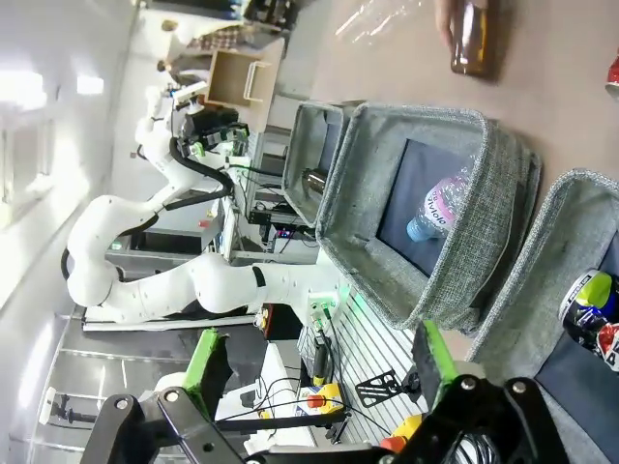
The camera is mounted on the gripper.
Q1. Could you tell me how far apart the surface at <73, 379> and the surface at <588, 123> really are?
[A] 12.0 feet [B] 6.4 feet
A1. A

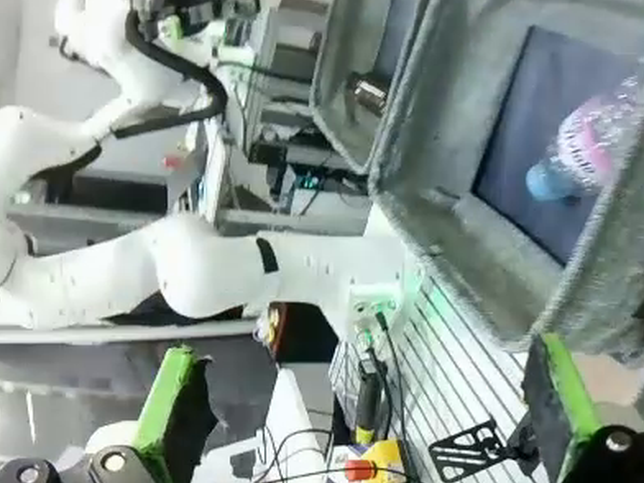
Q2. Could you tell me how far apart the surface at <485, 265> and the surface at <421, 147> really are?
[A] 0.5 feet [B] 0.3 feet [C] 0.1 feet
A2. A

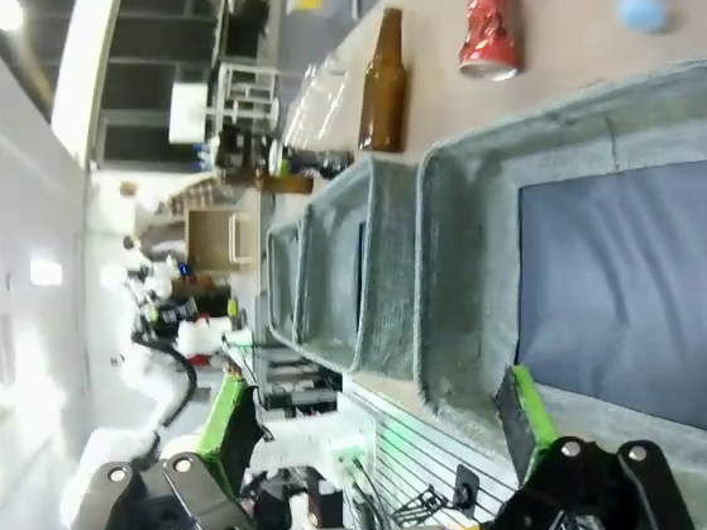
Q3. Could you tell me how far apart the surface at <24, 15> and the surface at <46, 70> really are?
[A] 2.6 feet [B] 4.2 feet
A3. A

